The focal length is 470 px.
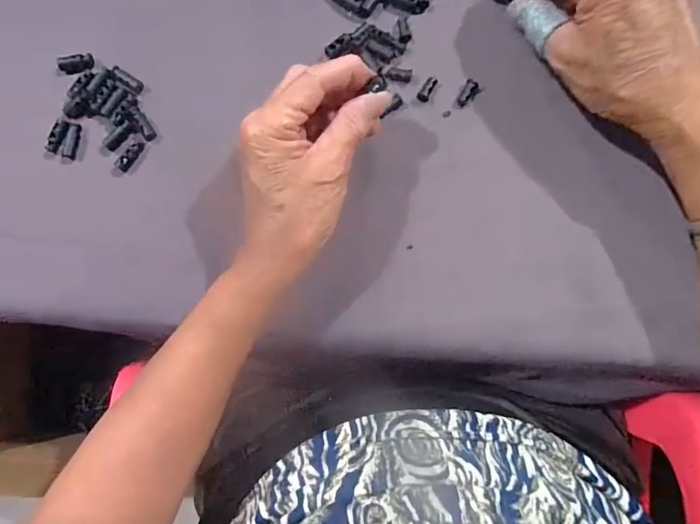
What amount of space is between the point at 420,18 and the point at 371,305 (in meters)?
0.201

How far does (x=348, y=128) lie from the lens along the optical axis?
0.271 meters

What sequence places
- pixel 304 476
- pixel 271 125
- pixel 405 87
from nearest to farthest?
pixel 271 125 < pixel 304 476 < pixel 405 87

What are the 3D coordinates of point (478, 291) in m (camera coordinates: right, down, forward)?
(0.083, 0.019, 0.321)

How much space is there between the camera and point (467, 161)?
317mm

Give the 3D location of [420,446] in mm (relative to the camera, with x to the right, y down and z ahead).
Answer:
(43, 117, 302)

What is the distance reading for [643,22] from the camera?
26.2 cm

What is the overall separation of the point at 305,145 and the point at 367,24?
12.9cm

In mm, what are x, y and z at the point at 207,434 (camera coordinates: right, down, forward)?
(-90, 108, 283)

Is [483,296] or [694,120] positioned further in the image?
[483,296]

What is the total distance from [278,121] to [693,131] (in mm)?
216

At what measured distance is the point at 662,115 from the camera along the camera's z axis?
271mm

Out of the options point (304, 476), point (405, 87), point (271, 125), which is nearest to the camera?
point (271, 125)

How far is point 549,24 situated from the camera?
0.996ft

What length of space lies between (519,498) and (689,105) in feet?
0.762

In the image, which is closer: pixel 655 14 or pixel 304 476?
pixel 655 14

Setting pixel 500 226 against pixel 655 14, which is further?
pixel 500 226

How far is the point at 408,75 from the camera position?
33.0cm

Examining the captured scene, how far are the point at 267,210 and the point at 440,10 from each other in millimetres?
198

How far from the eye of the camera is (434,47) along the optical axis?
1.098 feet

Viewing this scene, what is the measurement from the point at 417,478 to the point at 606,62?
0.836ft

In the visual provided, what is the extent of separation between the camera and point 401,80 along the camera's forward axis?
13.01 inches

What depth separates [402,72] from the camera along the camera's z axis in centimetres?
33.0
